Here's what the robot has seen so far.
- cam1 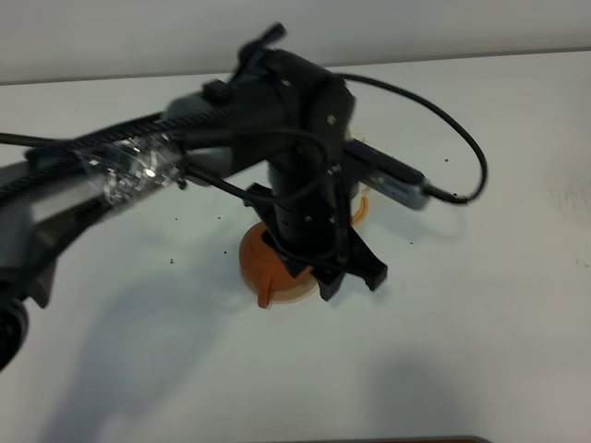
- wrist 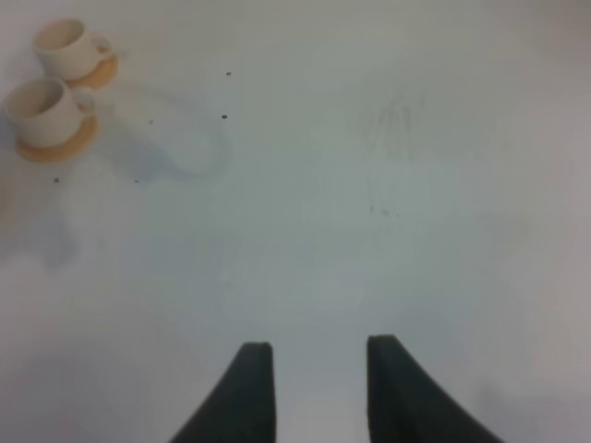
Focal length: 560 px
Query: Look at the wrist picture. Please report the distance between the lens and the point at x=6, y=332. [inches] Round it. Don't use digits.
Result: eleven inches
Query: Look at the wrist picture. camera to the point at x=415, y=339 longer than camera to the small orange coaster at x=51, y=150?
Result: no
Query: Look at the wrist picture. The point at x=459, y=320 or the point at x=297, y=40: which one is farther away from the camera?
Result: the point at x=297, y=40
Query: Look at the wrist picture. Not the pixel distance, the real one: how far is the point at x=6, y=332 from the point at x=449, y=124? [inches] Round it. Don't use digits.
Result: eleven inches
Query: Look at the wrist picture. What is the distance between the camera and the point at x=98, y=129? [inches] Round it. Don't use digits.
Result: fifteen inches
